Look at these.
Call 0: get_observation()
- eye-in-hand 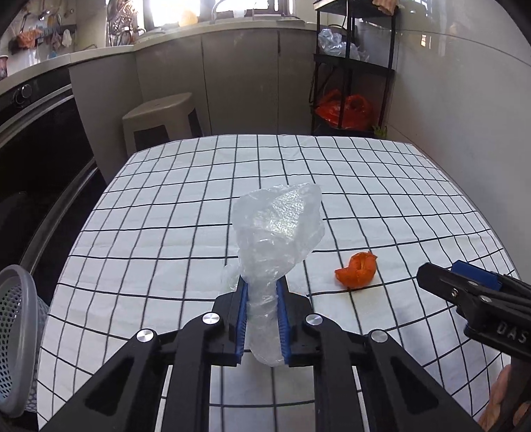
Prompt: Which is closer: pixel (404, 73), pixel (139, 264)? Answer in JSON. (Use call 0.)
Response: {"answer": "pixel (139, 264)"}

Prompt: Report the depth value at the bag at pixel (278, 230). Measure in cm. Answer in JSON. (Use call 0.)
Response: {"answer_cm": 9.9}

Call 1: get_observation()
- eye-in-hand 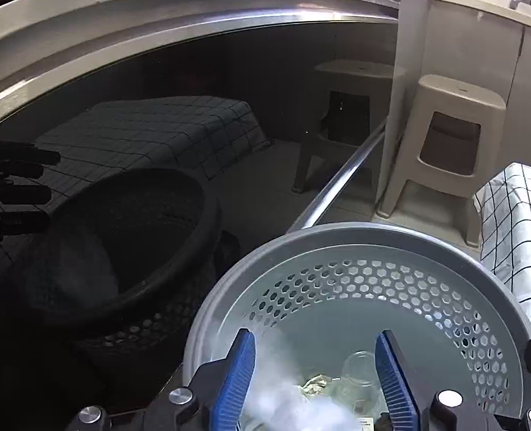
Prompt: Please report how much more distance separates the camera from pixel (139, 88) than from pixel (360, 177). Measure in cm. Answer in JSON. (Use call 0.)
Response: {"answer_cm": 48.7}

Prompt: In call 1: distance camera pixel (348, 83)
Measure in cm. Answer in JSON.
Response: {"answer_cm": 88.2}

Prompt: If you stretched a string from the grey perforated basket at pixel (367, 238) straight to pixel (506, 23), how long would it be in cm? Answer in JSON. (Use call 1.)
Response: {"answer_cm": 108.1}

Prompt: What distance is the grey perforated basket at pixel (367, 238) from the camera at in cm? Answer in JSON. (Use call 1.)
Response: {"answer_cm": 28.3}

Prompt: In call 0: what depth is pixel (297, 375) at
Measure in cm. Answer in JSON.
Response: {"answer_cm": 12.7}

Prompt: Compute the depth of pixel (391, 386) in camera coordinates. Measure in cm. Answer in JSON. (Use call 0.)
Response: {"answer_cm": 3.8}

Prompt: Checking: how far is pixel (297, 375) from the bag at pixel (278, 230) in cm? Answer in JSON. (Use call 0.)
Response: {"answer_cm": 11.8}

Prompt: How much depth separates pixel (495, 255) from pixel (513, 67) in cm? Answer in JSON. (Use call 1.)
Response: {"answer_cm": 42.1}

